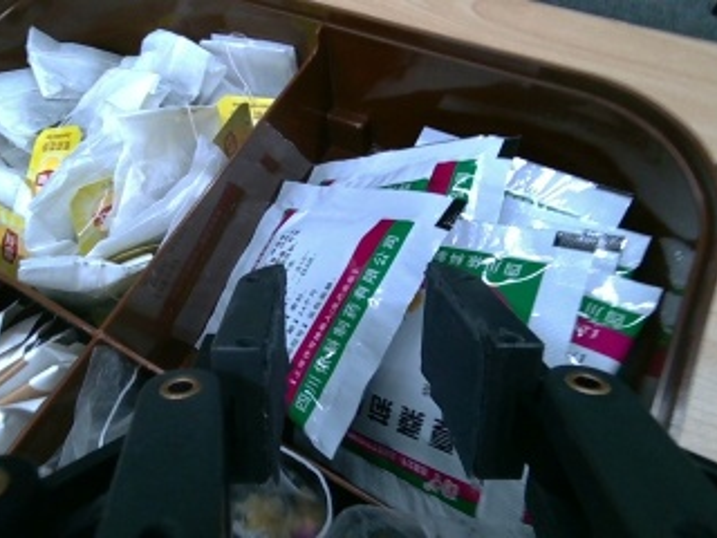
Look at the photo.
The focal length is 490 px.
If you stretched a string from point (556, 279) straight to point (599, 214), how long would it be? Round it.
4 centimeters.

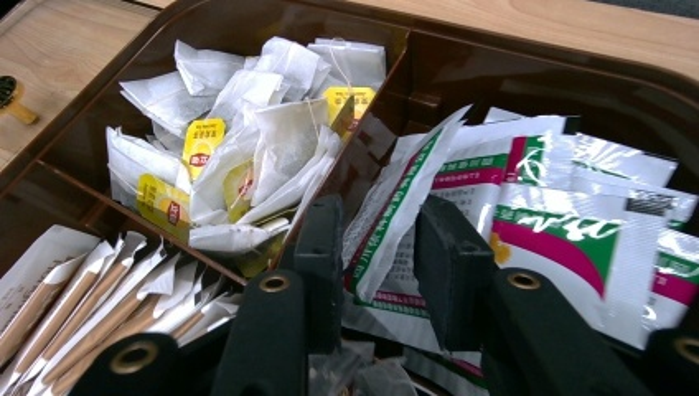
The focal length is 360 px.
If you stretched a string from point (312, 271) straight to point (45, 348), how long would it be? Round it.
14 centimeters.

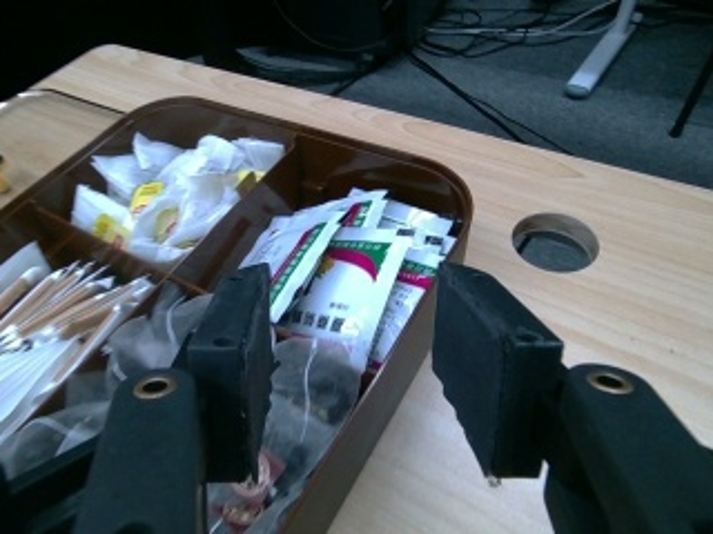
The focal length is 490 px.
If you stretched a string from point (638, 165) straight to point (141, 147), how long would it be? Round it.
132 centimeters.

